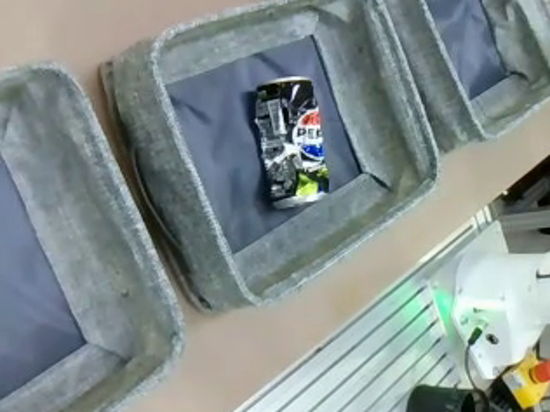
What would you say the width of the can is? Measure in centimeters. A rough figure will do.
6
What would a ruler say the can is, lengthwise? Measure in centimeters. A rough figure will do.
11
Looking at this photo, what's the depth of the can? Measure in centimeters. A rough figure will do.
55
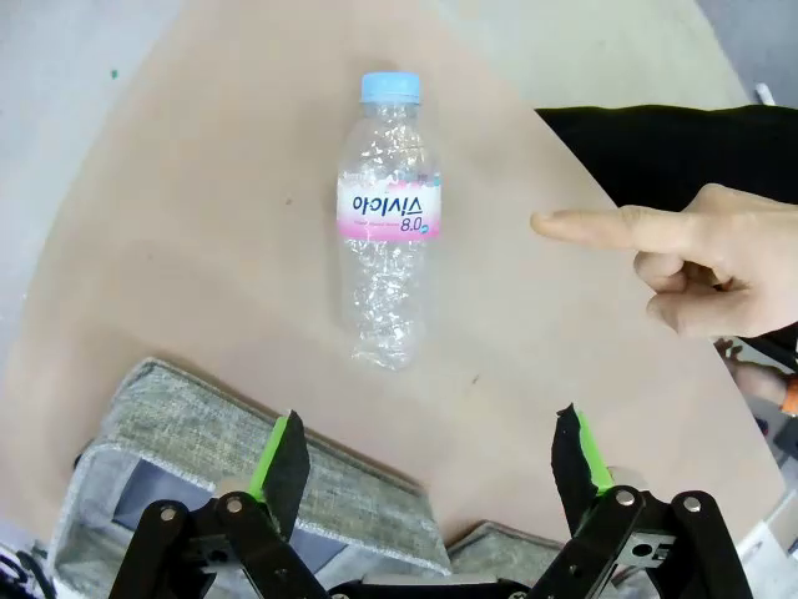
What would you say the width of the bottle is? Measure in centimeters. A rough figure will do.
6
Looking at this photo, what's the depth of the bottle? Measure in centimeters. A rough figure will do.
23
